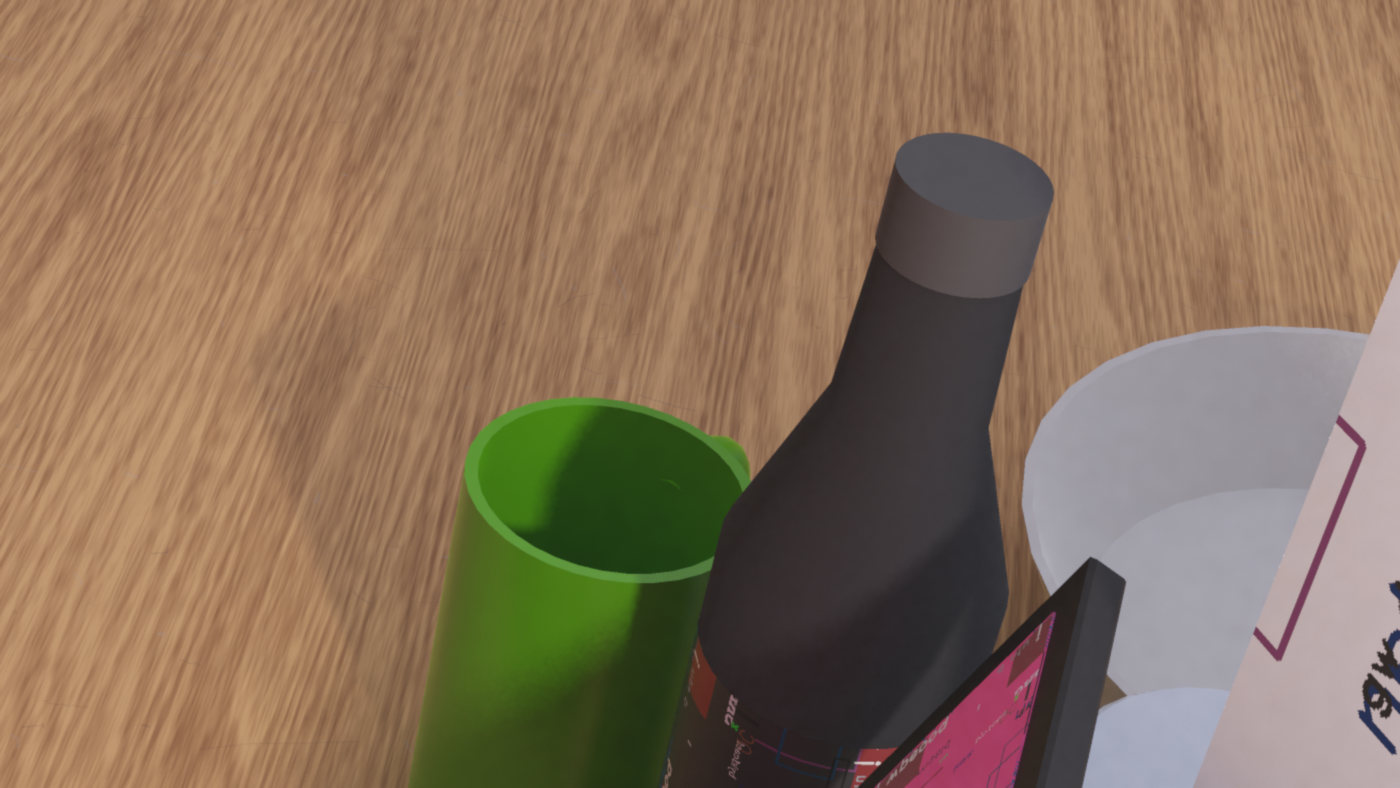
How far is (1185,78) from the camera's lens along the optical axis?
1.090 m

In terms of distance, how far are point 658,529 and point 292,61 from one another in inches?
13.58

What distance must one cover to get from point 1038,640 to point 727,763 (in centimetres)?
10.5

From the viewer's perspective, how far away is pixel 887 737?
0.572 meters

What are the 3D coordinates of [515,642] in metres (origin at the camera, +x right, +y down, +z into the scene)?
(-0.041, 0.055, 0.639)

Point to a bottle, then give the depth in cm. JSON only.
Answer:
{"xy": [873, 501], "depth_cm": 55.1}

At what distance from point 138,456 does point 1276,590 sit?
42.3cm

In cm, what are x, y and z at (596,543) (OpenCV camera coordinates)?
(-2.5, 3.6, 69.9)

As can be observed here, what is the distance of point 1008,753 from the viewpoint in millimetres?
477

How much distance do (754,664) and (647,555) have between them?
0.422ft

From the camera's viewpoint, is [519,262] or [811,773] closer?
[811,773]

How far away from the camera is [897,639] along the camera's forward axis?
0.558 meters

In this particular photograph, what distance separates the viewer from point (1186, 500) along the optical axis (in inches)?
33.78

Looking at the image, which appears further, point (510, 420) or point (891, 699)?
point (510, 420)

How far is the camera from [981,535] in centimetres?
56.2

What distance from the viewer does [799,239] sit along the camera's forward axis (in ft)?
3.098

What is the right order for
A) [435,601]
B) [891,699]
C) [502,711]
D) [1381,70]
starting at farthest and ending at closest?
[1381,70] > [435,601] > [502,711] > [891,699]

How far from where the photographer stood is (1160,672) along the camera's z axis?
789 mm
